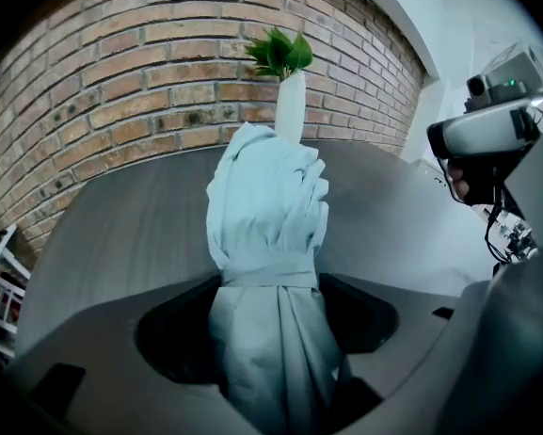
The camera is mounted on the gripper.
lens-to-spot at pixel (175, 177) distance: 252 mm
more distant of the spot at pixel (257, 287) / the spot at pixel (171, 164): the spot at pixel (171, 164)
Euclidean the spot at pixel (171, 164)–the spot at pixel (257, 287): 368 mm
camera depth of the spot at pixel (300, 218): 87 mm
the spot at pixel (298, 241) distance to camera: 86 mm
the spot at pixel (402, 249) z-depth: 157 mm
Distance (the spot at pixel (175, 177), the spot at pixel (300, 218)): 281 mm
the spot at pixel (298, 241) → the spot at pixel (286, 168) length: 49 mm
